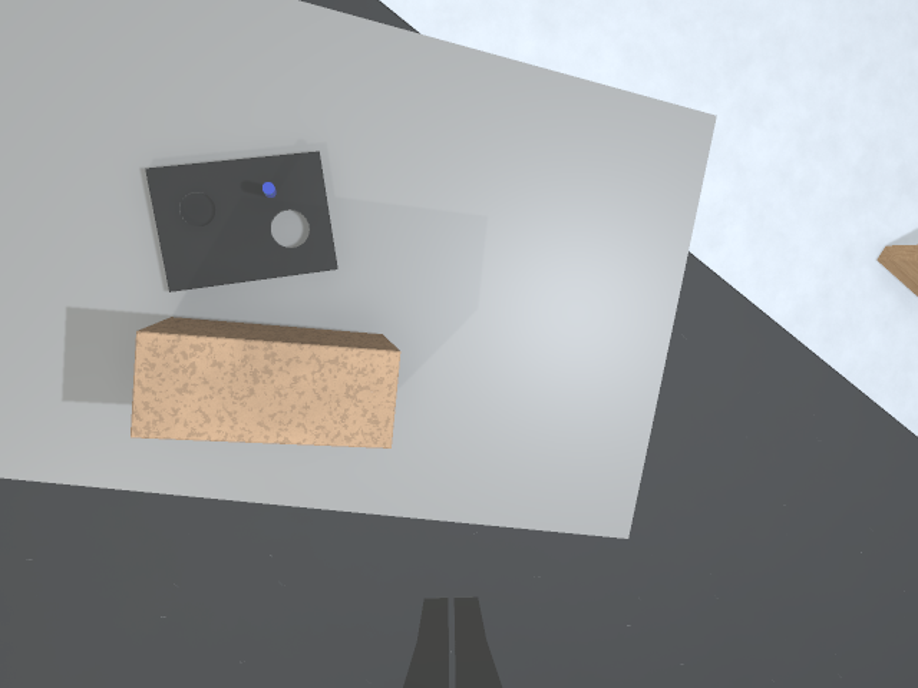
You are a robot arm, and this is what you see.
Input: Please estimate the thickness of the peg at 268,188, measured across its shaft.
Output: 0.008 m
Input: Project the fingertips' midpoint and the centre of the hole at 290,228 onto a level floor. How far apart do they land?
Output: 0.081 m
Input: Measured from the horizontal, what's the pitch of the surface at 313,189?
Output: 0 deg
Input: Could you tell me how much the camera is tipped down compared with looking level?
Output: 75 deg
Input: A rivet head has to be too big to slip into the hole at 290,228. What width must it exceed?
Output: 0.026 m
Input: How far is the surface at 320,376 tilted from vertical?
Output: 90 deg
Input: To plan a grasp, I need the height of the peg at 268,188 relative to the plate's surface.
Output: 0.027 m
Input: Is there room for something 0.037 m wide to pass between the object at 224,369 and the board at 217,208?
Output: No
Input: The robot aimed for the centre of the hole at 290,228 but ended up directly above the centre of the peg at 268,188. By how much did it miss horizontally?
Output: 0.027 m
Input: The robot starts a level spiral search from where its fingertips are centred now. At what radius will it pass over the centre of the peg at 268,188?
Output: 0.109 m
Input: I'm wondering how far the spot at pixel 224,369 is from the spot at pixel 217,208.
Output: 0.134 m
